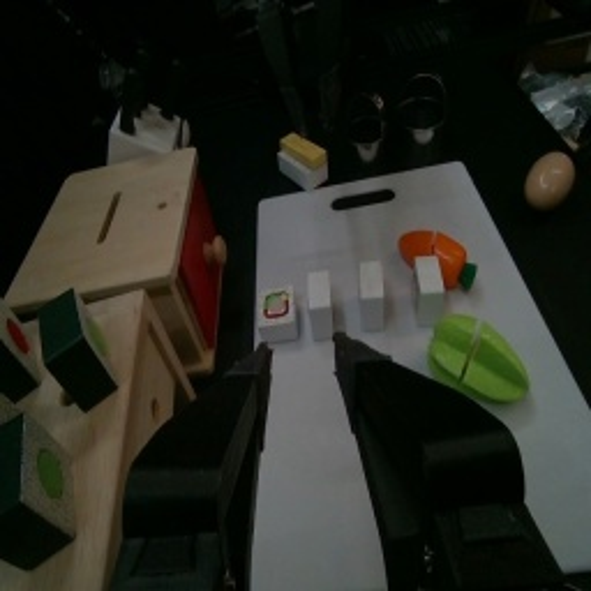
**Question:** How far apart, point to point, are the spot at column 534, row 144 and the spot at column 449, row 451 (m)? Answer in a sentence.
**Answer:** The vector from the spot at column 534, row 144 to the spot at column 449, row 451 has a length of 0.522 metres.

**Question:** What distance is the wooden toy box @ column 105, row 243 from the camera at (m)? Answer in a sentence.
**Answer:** The distance between the lens and the wooden toy box @ column 105, row 243 is 0.315 metres.

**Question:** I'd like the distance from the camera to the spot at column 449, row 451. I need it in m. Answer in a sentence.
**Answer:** The distance from the camera to the spot at column 449, row 451 is 0.072 metres.

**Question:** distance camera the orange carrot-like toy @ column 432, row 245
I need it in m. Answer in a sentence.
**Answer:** The range from the camera to the orange carrot-like toy @ column 432, row 245 is 0.357 metres.

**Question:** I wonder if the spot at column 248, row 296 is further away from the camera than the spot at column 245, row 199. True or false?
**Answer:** False

